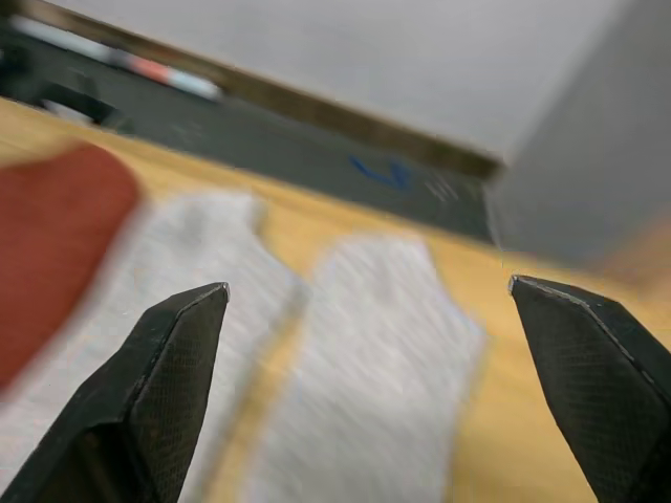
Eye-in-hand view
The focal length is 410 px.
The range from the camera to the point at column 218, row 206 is 240 mm.
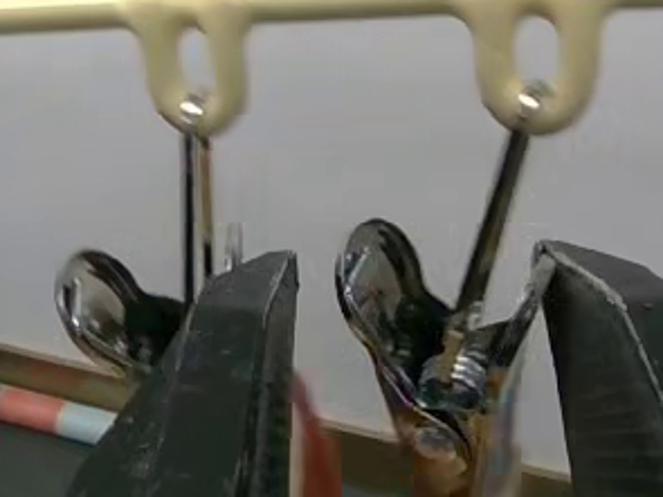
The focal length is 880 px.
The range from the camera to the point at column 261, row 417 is 72 mm.
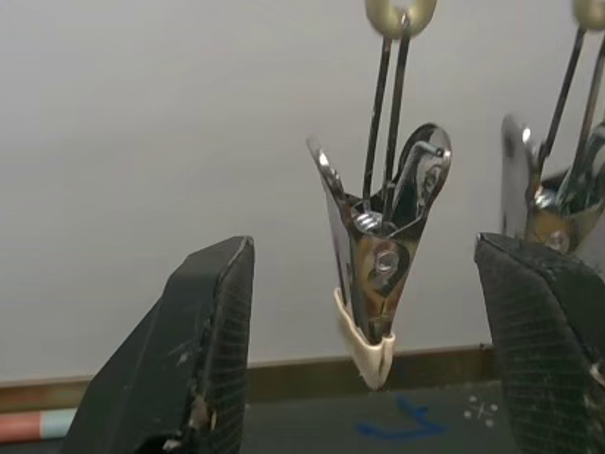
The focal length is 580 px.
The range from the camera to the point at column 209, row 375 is 68 mm.
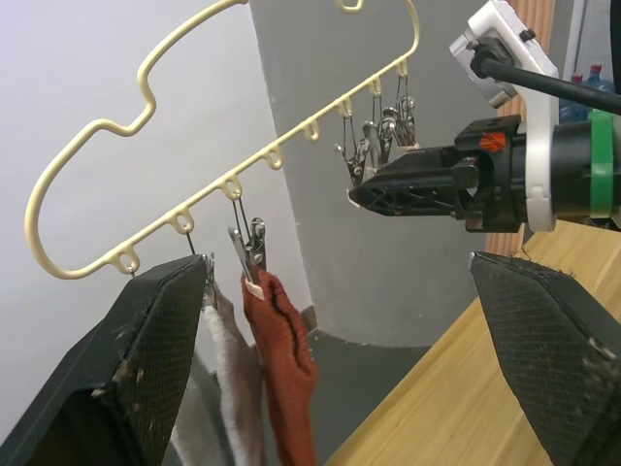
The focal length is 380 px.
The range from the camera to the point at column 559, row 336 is 67 mm.
